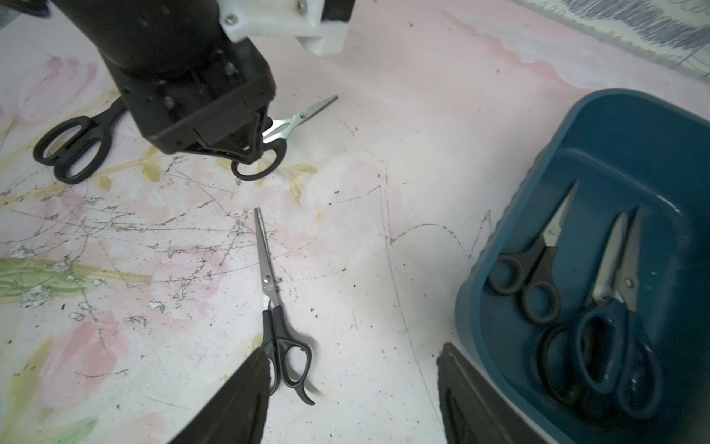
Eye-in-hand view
How far off are the gripper fingertips from the dark scissors at (531, 264)? Measure in cm.
Answer: about 19.3 cm
Does the end effector need a leftward or rightward shift to align with the blue-handled scissors at (615, 290)?
Answer: right
Along the approach axis only, how far from the fingertips to the blue-handled scissors at (615, 290)? Measure in cm.
Answer: about 9.4 cm
